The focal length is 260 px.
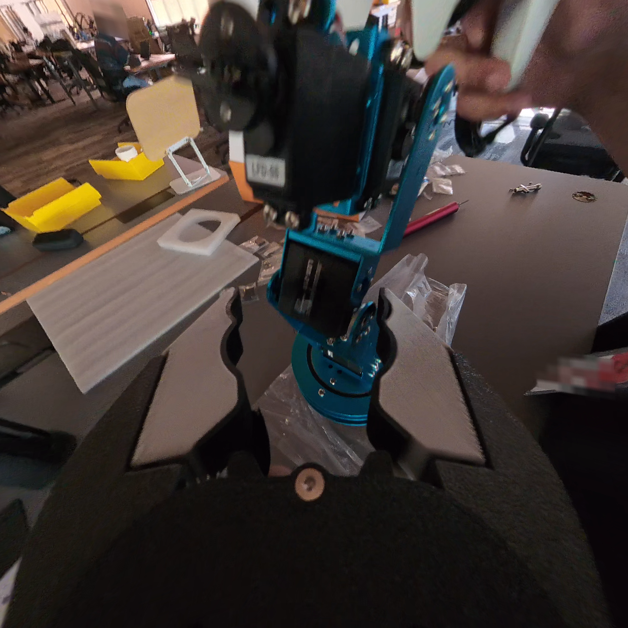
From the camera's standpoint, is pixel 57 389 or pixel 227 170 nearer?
pixel 57 389

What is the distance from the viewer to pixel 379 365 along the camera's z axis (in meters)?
0.23

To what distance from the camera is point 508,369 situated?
0.30 m

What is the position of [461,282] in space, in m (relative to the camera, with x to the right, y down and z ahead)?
(0.216, -0.046, 0.387)

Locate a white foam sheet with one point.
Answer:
[136,299]

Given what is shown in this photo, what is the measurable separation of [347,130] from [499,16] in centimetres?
15.8

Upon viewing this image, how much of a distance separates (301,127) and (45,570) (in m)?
0.10

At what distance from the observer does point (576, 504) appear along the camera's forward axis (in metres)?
0.21

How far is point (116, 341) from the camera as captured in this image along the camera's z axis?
384mm

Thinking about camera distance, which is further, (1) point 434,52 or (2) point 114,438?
(1) point 434,52

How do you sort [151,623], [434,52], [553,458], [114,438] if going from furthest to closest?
[553,458] > [434,52] > [114,438] > [151,623]

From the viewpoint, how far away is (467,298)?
36.8 cm

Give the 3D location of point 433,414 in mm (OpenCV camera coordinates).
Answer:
(31, 26, 70)

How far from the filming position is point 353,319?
0.13 meters

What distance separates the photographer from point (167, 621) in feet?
0.12

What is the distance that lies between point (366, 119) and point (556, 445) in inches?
12.86

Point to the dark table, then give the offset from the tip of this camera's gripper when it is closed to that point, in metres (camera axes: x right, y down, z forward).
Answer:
[509, 271], offset (0.289, -0.048, 0.236)

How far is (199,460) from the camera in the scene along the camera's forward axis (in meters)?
0.06

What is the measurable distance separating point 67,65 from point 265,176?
26.420 feet
